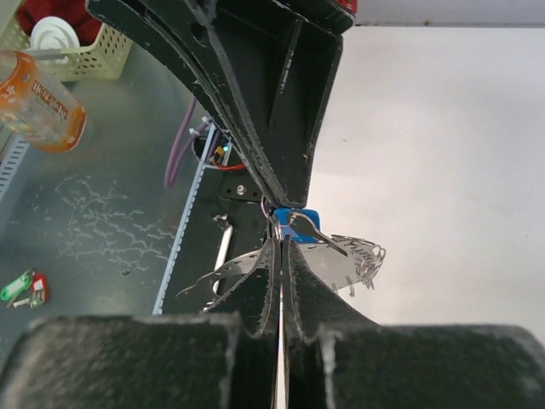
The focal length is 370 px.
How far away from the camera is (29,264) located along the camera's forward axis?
1.833 feet

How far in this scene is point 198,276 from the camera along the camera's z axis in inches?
19.58

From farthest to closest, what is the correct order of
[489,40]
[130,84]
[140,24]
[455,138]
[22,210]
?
[130,84] → [22,210] → [489,40] → [455,138] → [140,24]

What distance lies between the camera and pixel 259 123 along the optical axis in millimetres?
147

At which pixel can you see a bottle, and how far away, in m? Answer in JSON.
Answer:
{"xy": [27, 89], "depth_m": 0.529}

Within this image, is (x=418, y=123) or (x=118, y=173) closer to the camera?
(x=418, y=123)

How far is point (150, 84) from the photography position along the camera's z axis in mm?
657

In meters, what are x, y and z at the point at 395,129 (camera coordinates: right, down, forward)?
(0.180, -0.109, 0.529)

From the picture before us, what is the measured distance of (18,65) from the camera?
1.707 ft

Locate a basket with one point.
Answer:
[84,43]

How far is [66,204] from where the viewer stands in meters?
0.59

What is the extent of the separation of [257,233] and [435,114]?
31.0cm

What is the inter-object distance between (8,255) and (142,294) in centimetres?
24.6

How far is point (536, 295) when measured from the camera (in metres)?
0.41

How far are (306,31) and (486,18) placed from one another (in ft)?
2.05

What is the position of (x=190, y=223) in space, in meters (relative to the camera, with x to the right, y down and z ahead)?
(-0.117, 0.027, 0.531)

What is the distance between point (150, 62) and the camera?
679 mm

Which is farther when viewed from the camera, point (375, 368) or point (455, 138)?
point (455, 138)

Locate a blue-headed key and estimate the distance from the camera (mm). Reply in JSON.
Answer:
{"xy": [294, 220], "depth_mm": 161}

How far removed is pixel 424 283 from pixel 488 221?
0.377 ft
